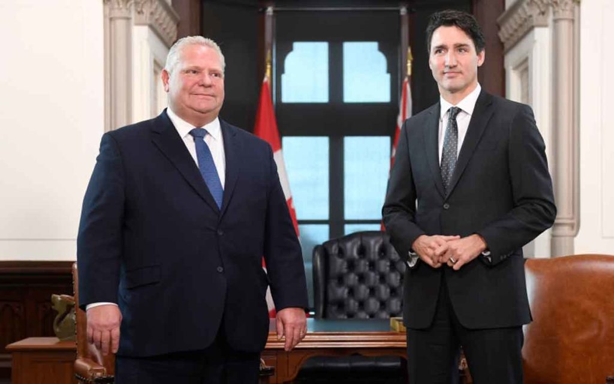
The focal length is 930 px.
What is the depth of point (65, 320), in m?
3.986
